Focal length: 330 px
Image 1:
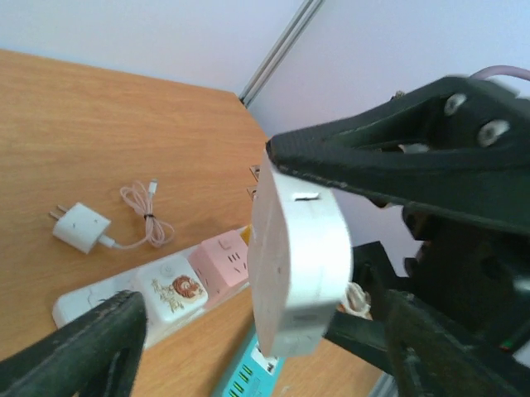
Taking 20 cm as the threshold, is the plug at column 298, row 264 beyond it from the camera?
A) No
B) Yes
A
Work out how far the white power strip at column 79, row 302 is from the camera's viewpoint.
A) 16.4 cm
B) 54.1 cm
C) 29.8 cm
C
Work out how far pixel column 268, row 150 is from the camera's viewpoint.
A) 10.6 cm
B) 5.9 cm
A
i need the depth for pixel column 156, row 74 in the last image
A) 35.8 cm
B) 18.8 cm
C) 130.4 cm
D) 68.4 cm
D
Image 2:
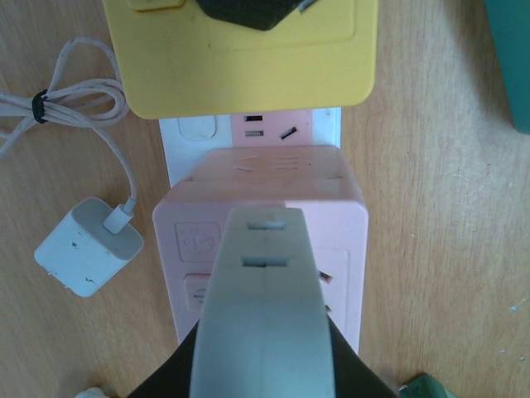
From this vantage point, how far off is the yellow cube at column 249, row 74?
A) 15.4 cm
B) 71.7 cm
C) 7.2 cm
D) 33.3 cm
C
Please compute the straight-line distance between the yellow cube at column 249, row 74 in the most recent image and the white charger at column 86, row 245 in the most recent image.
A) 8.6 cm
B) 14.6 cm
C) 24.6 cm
B
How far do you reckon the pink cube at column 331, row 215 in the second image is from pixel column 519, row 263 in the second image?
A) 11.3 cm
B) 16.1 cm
B
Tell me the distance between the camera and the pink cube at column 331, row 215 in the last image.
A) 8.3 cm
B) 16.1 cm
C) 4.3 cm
A
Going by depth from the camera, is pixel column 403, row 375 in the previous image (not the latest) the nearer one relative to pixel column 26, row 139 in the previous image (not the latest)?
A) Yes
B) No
A
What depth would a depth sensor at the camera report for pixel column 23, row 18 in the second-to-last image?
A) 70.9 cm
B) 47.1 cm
B
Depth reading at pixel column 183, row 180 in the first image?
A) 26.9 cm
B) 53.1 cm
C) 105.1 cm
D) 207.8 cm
B
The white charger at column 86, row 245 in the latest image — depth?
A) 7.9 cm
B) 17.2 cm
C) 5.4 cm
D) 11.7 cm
B
